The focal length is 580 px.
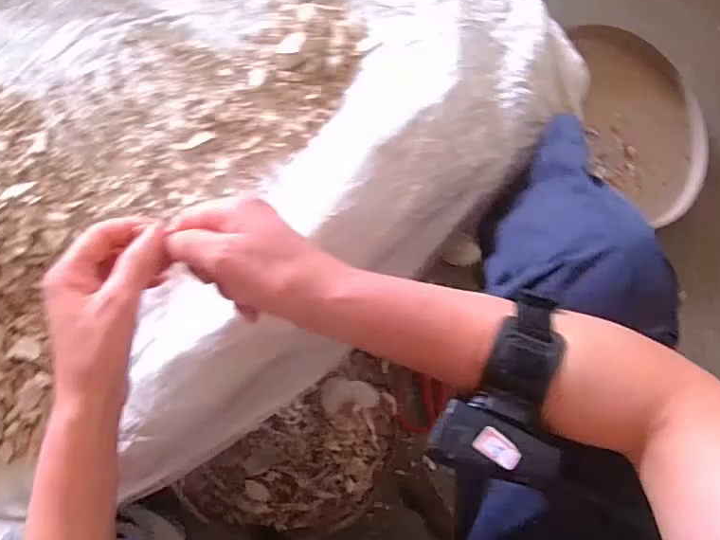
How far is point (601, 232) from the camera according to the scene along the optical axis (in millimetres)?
324

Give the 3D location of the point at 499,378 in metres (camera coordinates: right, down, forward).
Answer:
(0.074, 0.056, 0.297)

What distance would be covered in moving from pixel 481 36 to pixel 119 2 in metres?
0.321

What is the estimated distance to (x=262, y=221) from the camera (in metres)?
0.312

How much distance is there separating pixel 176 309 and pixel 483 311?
24.3 centimetres

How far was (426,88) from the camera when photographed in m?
0.445

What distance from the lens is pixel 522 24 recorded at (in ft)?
1.487

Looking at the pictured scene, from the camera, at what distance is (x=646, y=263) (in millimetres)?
319

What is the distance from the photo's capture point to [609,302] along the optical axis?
1.049 feet

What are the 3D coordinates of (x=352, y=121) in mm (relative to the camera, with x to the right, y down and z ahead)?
(-6, -116, 446)

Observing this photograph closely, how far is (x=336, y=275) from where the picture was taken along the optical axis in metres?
0.307

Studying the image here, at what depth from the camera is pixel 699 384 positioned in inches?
10.59

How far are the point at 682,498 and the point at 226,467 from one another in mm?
542

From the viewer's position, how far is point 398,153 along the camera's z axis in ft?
1.426

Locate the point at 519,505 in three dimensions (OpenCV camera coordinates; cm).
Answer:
(11.9, 17.2, 39.5)
